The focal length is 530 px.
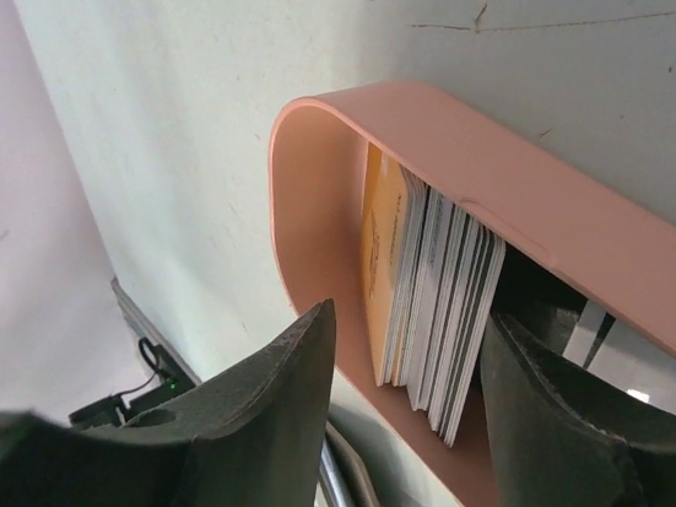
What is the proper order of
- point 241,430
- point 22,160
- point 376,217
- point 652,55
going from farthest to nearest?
point 22,160 → point 376,217 → point 652,55 → point 241,430

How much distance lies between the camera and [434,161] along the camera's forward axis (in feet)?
0.407

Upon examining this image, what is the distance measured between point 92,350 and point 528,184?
96.0 centimetres

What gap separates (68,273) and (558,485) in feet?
3.058

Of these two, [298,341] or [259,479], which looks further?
[298,341]

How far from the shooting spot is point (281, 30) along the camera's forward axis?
22.9 centimetres

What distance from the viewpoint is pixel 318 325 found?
0.122 metres

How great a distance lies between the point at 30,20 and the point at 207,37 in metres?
0.492

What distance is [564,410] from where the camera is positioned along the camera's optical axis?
72 millimetres

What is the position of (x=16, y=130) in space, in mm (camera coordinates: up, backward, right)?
(168, -786, -435)

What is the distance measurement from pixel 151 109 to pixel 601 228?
1.228ft

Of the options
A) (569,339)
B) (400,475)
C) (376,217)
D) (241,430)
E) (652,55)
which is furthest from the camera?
(400,475)

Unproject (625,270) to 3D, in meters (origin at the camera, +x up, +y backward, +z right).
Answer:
(-0.003, -0.098, 0.057)

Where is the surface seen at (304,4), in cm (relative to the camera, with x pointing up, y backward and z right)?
(9.7, -20.8, -1.2)

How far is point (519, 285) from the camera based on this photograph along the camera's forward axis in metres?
0.145

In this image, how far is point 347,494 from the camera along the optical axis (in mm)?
302

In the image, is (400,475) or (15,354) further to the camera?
(15,354)

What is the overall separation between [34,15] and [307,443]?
67.6 cm

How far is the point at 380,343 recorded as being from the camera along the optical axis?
0.614ft

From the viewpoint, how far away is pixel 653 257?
10.4 centimetres

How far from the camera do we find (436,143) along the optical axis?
131 millimetres

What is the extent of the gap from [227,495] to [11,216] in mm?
879

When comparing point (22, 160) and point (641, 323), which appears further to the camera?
point (22, 160)
